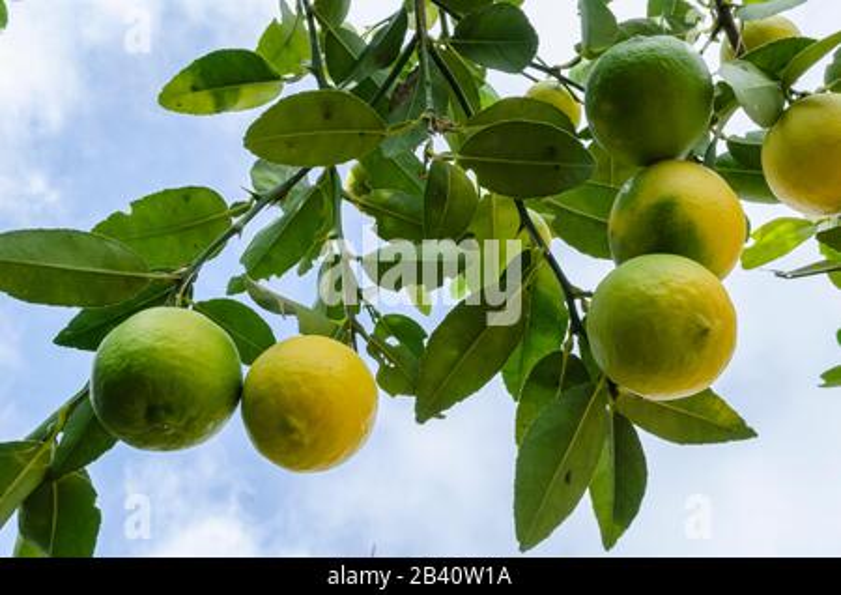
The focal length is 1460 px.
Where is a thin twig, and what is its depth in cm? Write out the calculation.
Position in the image: (554, 268)
Endpoints: (518, 201), (584, 335)
Size in the image = sqrt((584 - 518)^2 + (335 - 201)^2) = 149 px
True size: about 6.5 cm
Depth = focal length * true size / size in the image = 1460 * 6.5 / 149 = 63.7 cm
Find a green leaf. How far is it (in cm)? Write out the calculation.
Position in the image: (557, 461)
Endpoints: (522, 549), (591, 386)
Size in the image = sqrt((591 - 522)^2 + (549 - 386)^2) = 177 px
True size: about 7.4 cm
Depth = focal length * true size / size in the image = 1460 * 7.4 / 177 = 61.0 cm
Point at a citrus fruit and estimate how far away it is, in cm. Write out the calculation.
Position in the image: (662, 326)
Endpoints: (593, 298), (731, 354)
Size in the image = sqrt((731 - 593)^2 + (354 - 298)^2) = 149 px
True size: about 5.7 cm
Depth = focal length * true size / size in the image = 1460 * 5.7 / 149 = 55.9 cm
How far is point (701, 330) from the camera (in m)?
0.556
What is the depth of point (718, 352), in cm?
56.5
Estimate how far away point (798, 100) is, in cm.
63.7
